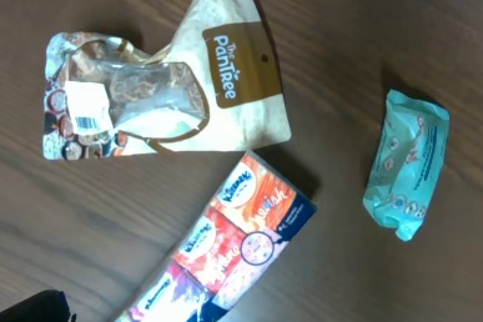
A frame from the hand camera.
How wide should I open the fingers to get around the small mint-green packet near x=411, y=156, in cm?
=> 5.6 centimeters or so.
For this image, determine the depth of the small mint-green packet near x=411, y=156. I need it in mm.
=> Approximately 340 millimeters.
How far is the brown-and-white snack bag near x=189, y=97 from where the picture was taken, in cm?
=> 36.1 centimeters.
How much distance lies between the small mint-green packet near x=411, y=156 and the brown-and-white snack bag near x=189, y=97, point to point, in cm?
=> Best guess: 19.9 centimeters.
